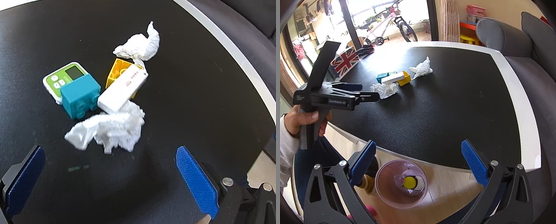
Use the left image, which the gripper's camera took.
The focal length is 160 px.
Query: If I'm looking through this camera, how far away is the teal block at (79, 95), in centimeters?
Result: Estimated at 12.7 cm.
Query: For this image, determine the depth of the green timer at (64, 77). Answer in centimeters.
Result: Around 15.7 cm.
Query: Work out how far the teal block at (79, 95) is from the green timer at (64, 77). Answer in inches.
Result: About 1.9 in.
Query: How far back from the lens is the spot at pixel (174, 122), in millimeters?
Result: That's 180 mm.
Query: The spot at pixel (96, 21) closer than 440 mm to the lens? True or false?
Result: True
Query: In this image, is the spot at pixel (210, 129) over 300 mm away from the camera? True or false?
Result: False
